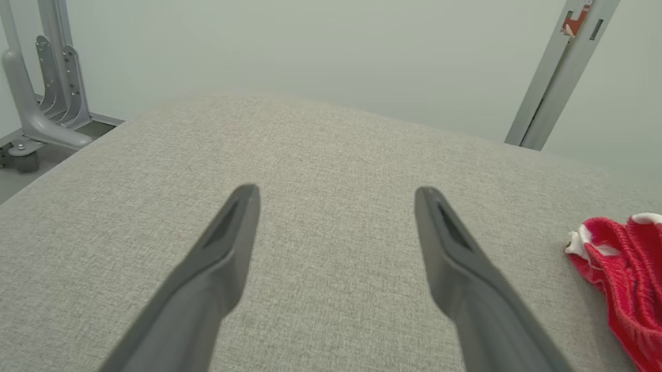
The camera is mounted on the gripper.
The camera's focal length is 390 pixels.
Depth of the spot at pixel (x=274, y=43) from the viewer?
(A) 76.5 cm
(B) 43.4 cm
(A)
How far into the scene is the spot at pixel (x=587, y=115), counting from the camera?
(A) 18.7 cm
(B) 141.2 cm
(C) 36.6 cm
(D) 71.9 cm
(D)
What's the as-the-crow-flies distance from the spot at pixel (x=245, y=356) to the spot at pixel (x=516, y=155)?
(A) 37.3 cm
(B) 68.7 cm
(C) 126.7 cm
(A)
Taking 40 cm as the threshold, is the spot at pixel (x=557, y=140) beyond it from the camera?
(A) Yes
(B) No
(A)
